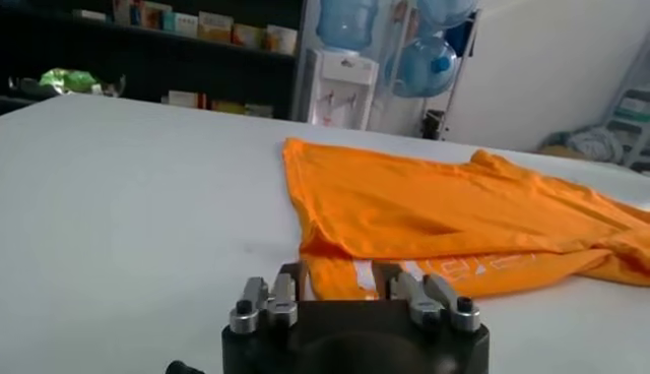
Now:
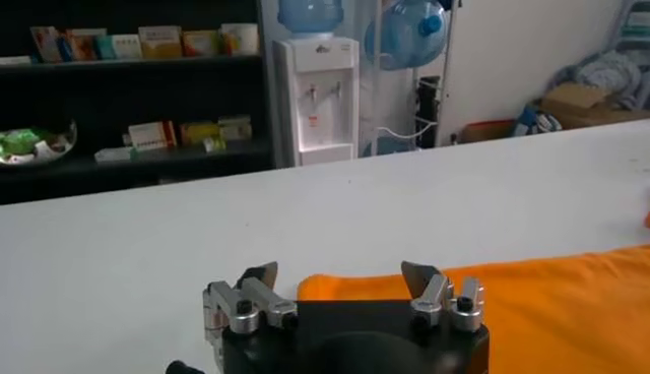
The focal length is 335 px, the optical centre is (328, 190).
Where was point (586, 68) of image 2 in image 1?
[577, 136]
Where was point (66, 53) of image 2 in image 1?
[135, 18]
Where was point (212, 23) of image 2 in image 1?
[260, 23]
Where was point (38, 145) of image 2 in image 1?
[93, 87]
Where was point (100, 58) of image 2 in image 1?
[161, 28]
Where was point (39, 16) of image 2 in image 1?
out of view
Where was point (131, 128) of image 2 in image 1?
[171, 93]
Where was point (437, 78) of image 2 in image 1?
[441, 113]
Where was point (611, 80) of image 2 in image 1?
[596, 152]
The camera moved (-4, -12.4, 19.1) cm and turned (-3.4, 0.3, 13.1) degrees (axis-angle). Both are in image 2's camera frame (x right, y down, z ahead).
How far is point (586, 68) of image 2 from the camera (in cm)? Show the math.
In image 1: (577, 136)
Lens distortion: small
Corrected for the turn = (577, 136) rotated by (3.4, -0.3, -13.1) degrees = (557, 60)
Shift in x = 557 - 586 = -29 px
Pixels from centre = 557 - 328 = 229 px
Depth = (focal length * move right - pixels from centre * move ahead) / shift = (335 * (-4) - 229 * 19.1) / (-29) = (-1340 - 4373.9) / (-29) = -5713.9 / (-29) = 197.0 cm
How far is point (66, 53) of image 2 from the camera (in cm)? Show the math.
In image 1: (135, 18)
Lens distortion: small
Corrected for the turn = (135, 18) rotated by (3.4, -0.3, -13.1) degrees = (90, 42)
Shift in x = 90 - 66 = 24 px
Pixels from centre = 90 - 328 = -238 px
Depth = (focal length * move right - pixels from centre * move ahead) / shift = (335 * (-4) - (-238) * 19.1) / 24 = (-1340 - (-4545.8)) / 24 = 3205.8 / 24 = 133.6 cm
